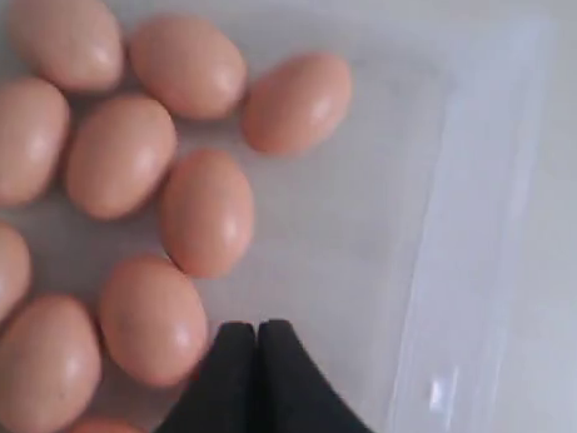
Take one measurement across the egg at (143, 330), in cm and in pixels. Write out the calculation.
Actual size ≈ 4.3 cm
Edges: (115, 361), (190, 280)
Apparent size = √((190 − 115)² + (361 − 280)²) = 110 px
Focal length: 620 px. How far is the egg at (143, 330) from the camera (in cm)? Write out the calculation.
Depth = focal length × actual size / apparent size = 620 × 4.3 / 110 = 24.2 cm
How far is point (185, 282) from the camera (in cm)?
25.0
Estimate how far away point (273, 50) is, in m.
0.314
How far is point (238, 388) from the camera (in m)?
0.091
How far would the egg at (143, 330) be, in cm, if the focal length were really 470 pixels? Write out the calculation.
Depth = focal length × actual size / apparent size = 470 × 4.3 / 110 = 18.4 cm
